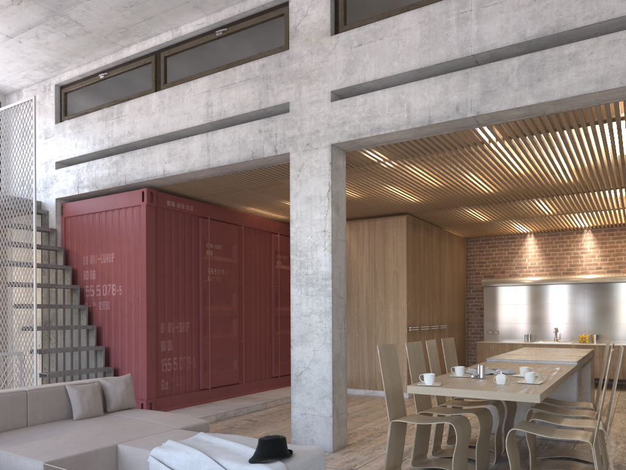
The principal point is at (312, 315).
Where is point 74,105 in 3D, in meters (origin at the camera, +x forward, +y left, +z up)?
(8.10, 3.61, 3.18)

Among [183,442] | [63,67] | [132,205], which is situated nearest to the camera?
[183,442]

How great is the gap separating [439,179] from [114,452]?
5.29m

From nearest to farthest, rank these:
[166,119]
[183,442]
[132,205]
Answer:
[183,442] → [166,119] → [132,205]

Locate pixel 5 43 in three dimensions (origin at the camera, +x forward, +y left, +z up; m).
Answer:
(7.21, 4.14, 3.66)

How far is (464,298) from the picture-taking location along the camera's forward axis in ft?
41.0

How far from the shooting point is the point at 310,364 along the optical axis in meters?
5.79

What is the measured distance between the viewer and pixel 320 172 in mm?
5726

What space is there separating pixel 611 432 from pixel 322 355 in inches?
149

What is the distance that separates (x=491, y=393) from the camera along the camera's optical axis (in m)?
3.99

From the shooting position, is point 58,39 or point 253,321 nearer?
point 58,39

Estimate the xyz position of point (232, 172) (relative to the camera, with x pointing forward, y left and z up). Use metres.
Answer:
(6.76, 1.01, 1.80)

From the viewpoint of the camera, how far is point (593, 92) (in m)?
4.38

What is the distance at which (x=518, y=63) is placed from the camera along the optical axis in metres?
4.67

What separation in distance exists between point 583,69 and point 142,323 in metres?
5.82

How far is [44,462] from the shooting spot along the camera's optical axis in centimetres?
373

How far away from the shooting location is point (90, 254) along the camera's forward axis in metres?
7.94

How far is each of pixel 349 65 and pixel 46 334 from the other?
6029mm

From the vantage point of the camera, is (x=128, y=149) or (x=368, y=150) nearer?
(x=368, y=150)

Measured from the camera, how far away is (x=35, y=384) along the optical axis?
22.2ft

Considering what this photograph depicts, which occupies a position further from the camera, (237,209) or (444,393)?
(237,209)

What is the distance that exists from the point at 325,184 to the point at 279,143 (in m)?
0.80

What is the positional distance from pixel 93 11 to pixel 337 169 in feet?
12.0
